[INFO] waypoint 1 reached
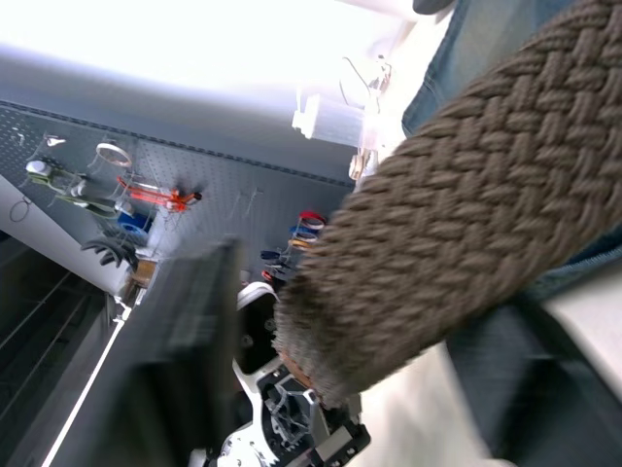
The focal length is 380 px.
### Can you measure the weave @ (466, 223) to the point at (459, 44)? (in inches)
16.5

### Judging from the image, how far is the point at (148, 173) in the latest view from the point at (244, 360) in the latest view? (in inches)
40.7

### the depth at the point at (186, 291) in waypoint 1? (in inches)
2.6

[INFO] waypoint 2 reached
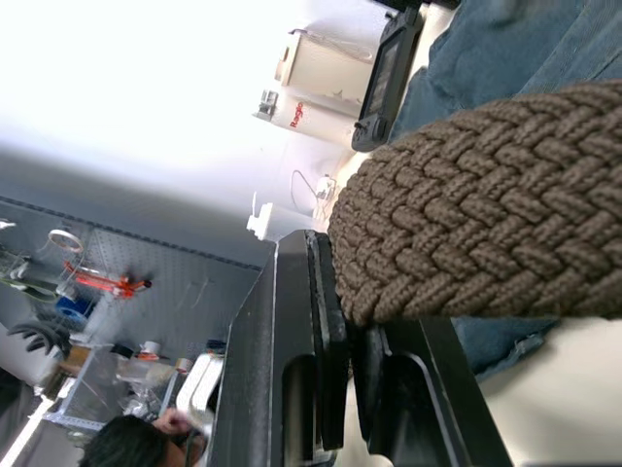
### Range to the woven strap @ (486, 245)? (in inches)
2.2

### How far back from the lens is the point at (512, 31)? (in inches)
10.8

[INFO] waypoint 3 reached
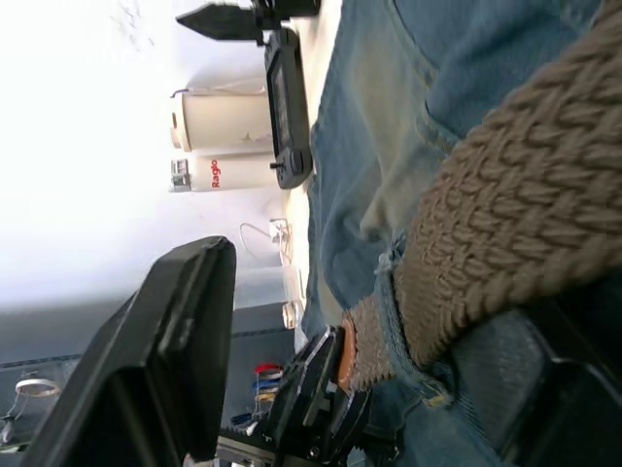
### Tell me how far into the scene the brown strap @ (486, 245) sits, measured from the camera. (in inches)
2.4

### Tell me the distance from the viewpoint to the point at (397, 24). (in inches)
7.3

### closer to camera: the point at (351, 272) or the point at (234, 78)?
point at (351, 272)

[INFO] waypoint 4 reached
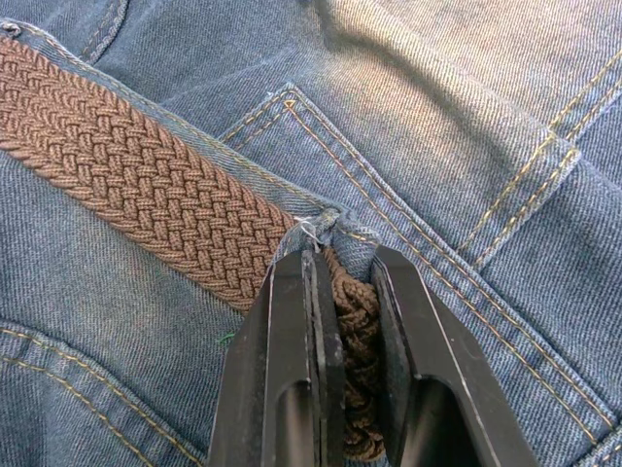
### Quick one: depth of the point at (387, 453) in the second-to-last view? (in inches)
8.9

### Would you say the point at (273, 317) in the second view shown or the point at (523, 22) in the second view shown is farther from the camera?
point at (523, 22) in the second view shown

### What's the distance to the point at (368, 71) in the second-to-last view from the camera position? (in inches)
9.3

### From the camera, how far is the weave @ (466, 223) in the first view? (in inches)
2.5

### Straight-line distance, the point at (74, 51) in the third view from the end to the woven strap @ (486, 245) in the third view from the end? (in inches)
39.0

